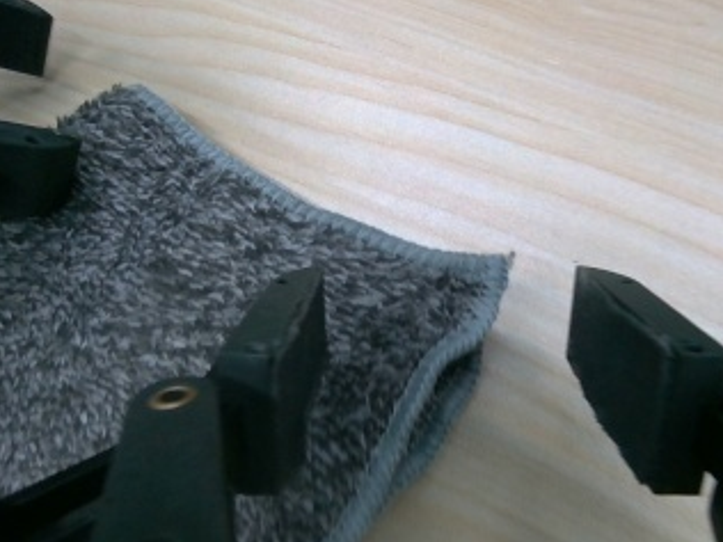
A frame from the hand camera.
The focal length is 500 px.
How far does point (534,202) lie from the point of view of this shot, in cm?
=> about 13.4 cm
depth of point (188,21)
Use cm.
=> about 18.8 cm
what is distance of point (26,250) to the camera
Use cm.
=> about 13.2 cm
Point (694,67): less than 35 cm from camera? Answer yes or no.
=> yes
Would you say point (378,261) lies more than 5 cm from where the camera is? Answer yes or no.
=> yes
